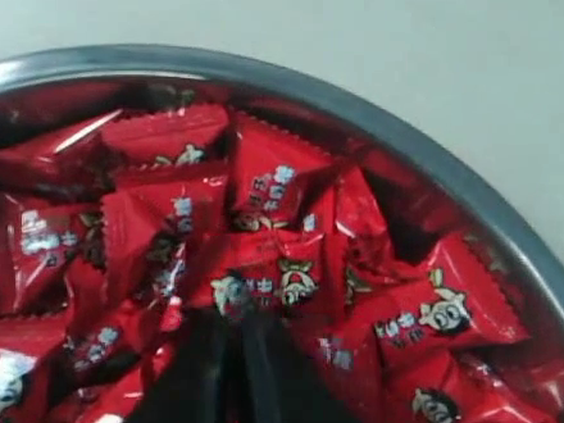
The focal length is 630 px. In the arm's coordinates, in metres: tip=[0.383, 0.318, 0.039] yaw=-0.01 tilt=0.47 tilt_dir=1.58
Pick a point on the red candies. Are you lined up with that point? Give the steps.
Red candies: pixel (165, 217)
Going straight down, the gripper lands at: (235, 325)
Offset right in the image ≈ -0.018 m
Offset up in the image ≈ 0.028 m
Image right, in the arm's axes = (cos(yaw), sin(yaw)) = (cos(-0.01), sin(-0.01)) = (1.000, -0.010)
Image up, in the arm's axes = (-sin(yaw), cos(yaw)) = (0.010, 1.000)
Move = offset right × image right + offset up × image up = -0.018 × (1.000, -0.010) + 0.028 × (0.010, 1.000) = (-0.018, 0.028) m
Goal = tip + move = (0.383, 0.318) + (-0.018, 0.028) = (0.365, 0.346) m
Length of the move = √((-0.018)² + 0.028²) = 0.033 m
Lined up (within 0.02 m)? 0.033 ≥ 0.02, so no
